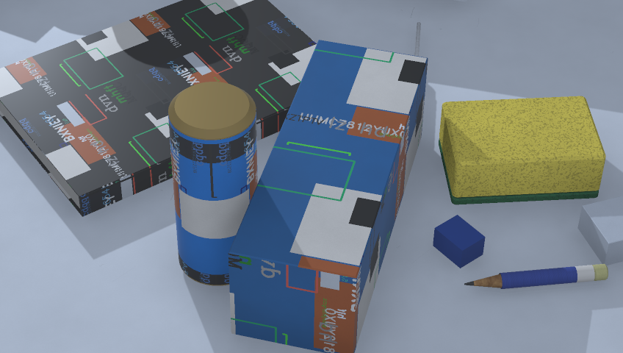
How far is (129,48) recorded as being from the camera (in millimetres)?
1087

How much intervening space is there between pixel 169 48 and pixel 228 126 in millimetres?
259

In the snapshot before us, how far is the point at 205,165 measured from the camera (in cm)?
85.5

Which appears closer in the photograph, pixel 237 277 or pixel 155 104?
pixel 237 277

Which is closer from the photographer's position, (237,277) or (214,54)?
(237,277)

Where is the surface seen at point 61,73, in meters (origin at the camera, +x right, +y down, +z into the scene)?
(-0.186, -0.077, 1.063)

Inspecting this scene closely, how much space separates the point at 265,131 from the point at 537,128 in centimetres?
19.6

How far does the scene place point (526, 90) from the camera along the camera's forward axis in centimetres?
108.4

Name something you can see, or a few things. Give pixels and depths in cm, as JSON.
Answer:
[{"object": "can", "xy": [211, 174], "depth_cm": 86.0}, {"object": "block", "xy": [458, 241], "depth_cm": 94.0}]

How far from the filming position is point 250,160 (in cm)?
87.0

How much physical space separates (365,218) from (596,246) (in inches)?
6.98

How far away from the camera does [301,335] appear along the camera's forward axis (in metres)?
0.884

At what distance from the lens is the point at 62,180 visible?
990 mm

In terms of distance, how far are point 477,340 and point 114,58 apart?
36.5 centimetres

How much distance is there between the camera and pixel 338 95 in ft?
3.151

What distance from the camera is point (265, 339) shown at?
89.5cm

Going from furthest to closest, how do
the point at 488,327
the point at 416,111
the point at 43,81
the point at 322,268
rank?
1. the point at 43,81
2. the point at 416,111
3. the point at 488,327
4. the point at 322,268

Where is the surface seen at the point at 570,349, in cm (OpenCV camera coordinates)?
(16.2, 10.8, 89.5)
